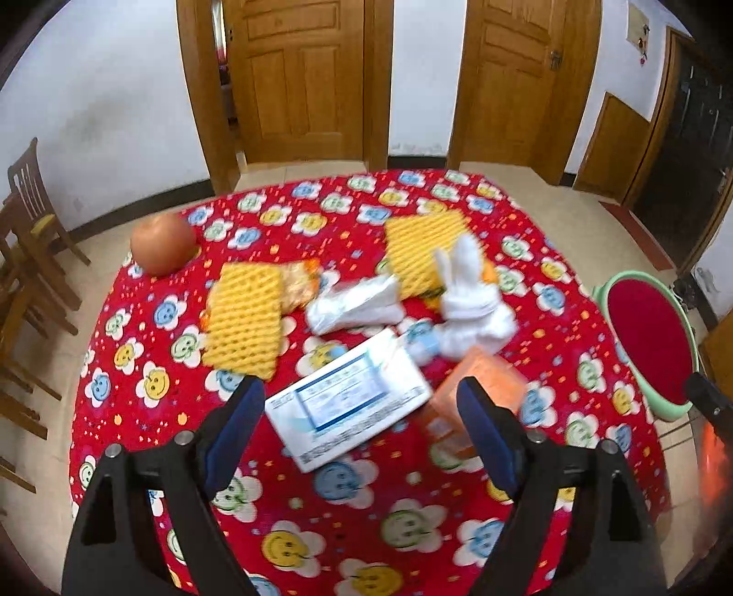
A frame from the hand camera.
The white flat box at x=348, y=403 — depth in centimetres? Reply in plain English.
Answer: Somewhere near 15.1 cm.
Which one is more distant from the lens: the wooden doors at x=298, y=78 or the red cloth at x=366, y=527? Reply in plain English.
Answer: The wooden doors, I'd say.
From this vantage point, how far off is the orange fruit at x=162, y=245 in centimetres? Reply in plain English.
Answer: Its depth is about 22.7 cm.
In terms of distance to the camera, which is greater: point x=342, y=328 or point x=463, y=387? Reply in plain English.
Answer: Point x=342, y=328 sits farther back.
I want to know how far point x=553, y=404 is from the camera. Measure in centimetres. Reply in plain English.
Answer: Roughly 17.1 cm from the viewpoint.
